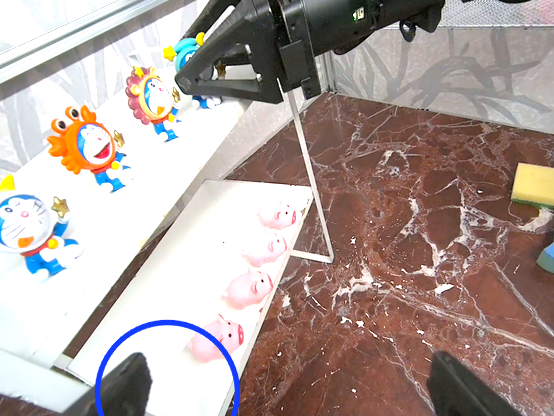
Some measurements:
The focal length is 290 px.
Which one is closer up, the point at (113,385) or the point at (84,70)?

the point at (113,385)

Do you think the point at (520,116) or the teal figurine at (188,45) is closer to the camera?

the teal figurine at (188,45)

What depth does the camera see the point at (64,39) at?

481 millimeters

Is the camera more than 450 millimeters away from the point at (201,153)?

no

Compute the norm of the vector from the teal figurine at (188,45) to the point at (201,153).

84 millimeters

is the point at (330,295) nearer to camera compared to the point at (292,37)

no

